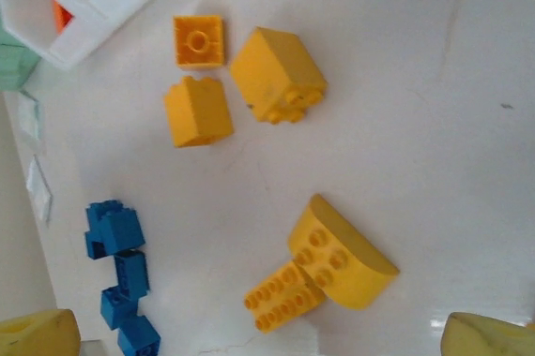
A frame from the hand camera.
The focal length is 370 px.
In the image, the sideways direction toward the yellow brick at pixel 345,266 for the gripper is right.
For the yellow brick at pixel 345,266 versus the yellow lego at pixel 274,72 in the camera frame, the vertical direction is down.
